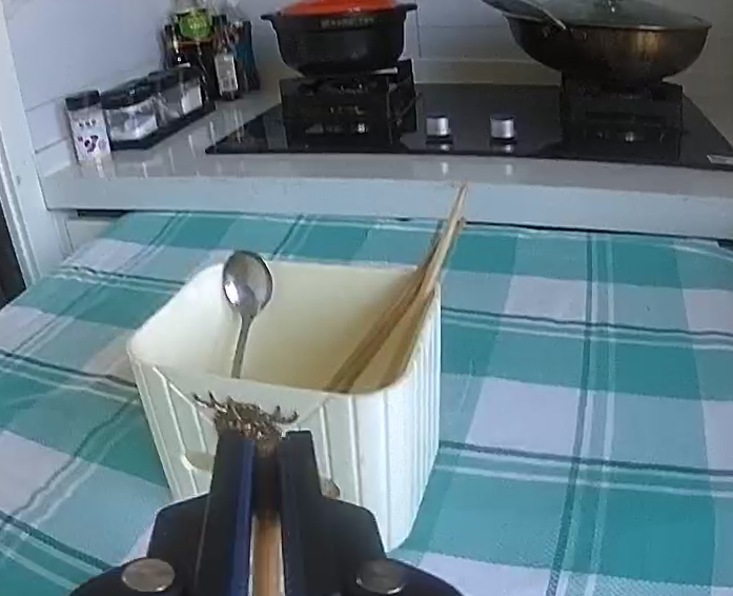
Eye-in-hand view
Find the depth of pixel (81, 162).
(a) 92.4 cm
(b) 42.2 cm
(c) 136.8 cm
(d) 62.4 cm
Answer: a
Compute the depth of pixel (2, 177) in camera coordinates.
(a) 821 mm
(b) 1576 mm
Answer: a
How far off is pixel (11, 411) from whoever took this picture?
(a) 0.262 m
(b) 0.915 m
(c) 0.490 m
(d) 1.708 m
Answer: c
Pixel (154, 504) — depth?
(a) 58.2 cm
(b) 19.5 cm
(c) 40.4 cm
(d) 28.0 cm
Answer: c
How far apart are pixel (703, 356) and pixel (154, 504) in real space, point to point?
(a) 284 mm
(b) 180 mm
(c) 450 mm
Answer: c
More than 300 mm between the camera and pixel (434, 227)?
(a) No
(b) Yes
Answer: b
